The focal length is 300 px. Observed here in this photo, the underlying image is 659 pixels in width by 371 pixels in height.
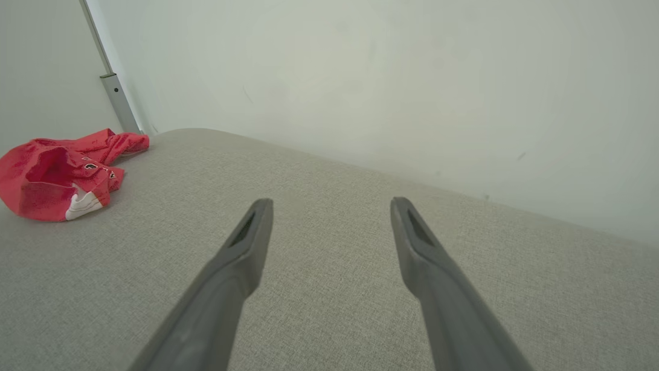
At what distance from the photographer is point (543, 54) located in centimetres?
35.7

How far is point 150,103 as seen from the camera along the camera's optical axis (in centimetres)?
89.0

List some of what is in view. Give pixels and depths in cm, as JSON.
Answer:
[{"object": "garment", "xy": [58, 178], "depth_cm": 33.7}]

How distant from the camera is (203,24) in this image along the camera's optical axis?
0.632m

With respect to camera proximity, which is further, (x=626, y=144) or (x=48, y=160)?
(x=626, y=144)

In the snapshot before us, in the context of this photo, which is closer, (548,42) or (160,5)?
(548,42)

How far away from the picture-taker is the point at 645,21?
0.955 ft

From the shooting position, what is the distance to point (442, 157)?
50.0 cm

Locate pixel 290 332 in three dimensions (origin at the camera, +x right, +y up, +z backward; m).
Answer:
(-0.027, -0.102, -0.211)

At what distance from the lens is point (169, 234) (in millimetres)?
299

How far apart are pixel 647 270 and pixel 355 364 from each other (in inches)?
10.94

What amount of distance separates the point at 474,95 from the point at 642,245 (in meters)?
0.266

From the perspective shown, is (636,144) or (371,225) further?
(636,144)

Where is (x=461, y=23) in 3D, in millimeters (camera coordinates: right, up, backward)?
(181, 223, -388)

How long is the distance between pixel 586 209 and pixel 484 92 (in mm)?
234

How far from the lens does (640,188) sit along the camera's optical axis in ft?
1.216

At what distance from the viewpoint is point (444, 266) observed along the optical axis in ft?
0.249

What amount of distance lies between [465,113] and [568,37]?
155mm
